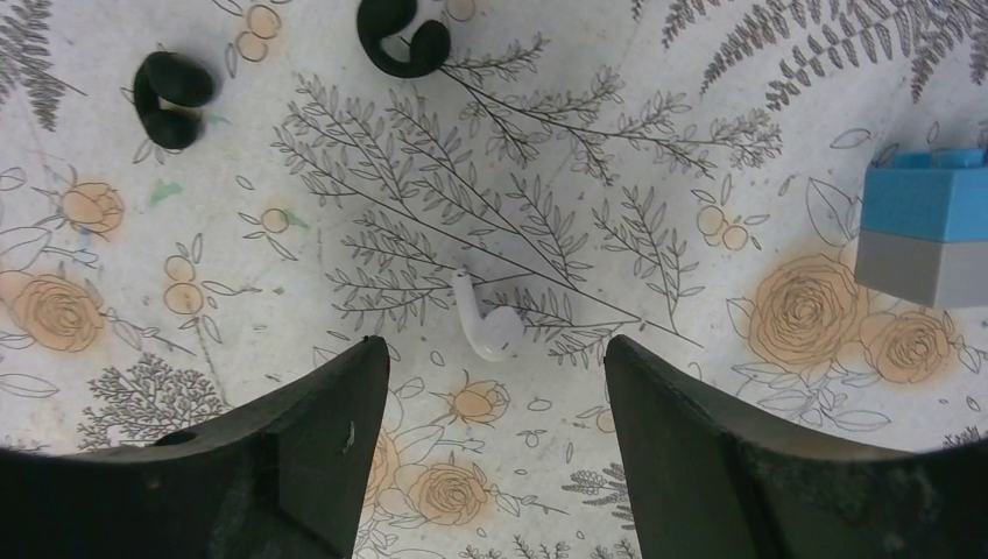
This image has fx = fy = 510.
**Question:** How far left or right should I steer the arm to line up with the blue block at [924, 203]?
**Answer:** About 4.7 inches right, I think.

**Question:** Along the gripper's forward direction, how far do the fingertips have left to the blue block at [924, 203]?
**Answer:** About 1.0 inches along the axis.

**Question:** How much reach is still needed along the approach axis to get level with the white earbud at [495, 332]?
**Answer:** 0.4 inches or so.

